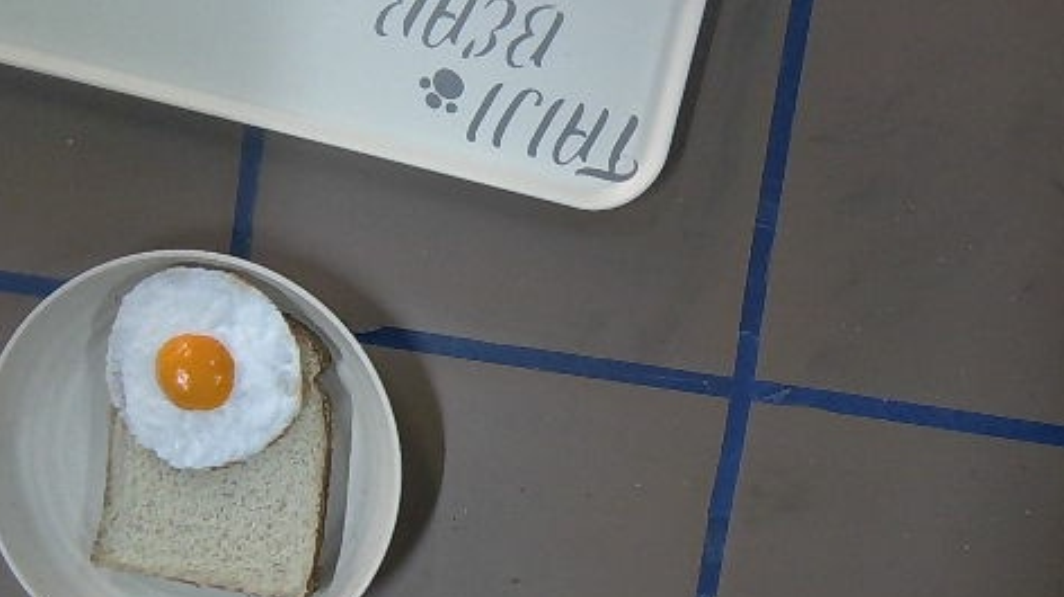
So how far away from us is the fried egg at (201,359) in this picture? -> 472 mm.
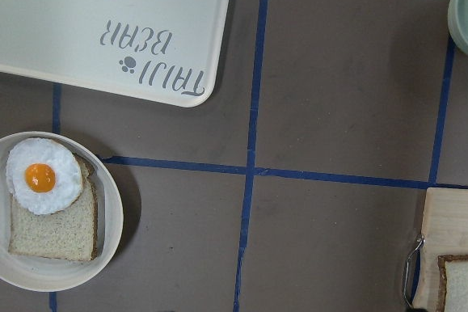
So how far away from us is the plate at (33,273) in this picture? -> 482 mm.
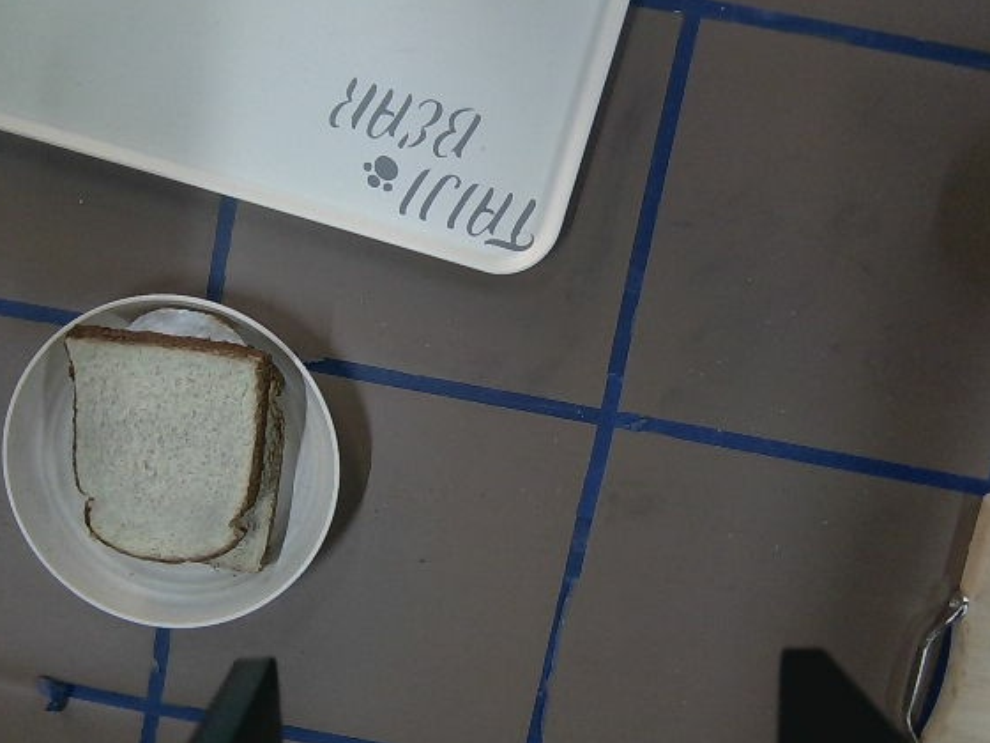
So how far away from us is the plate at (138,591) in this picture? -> 508 mm.
